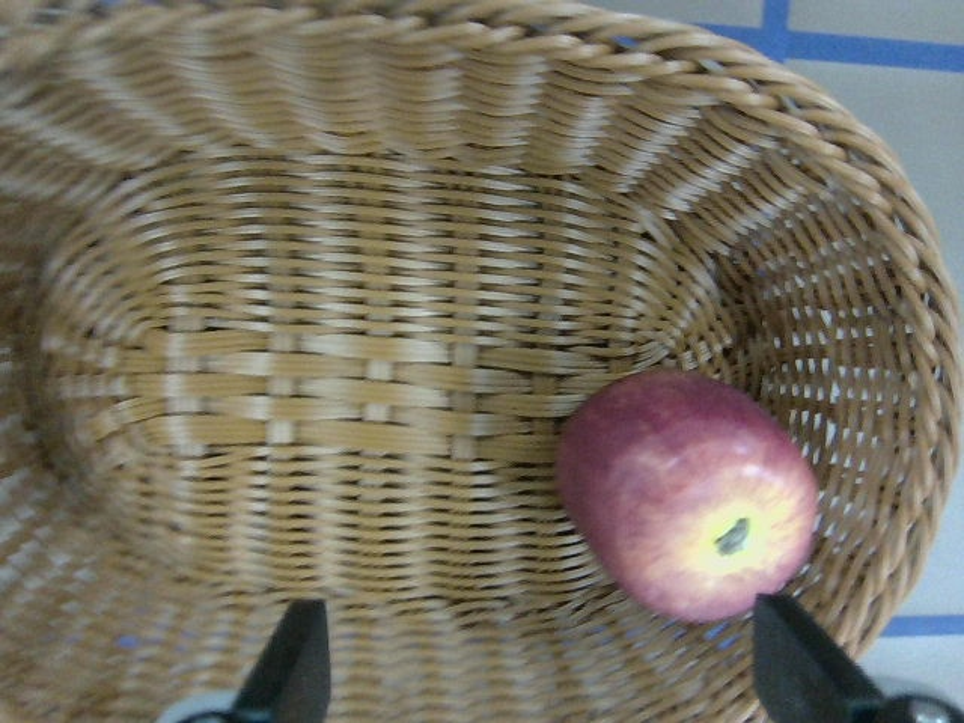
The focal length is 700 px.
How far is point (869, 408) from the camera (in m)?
0.240
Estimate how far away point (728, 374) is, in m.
0.272
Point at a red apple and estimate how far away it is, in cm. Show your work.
Pixel: (687, 490)
Edges: (595, 554), (780, 428)
Span in pixels = √((780 - 595)² + (554 - 428)²) = 224 px
Actual span ≈ 6.9 cm
Distance = focal length · actual span / span in pixels = 700 · 6.9 / 224 = 21.6 cm
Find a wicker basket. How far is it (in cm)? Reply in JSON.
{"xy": [329, 249], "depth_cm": 24.5}
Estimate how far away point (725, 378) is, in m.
0.272
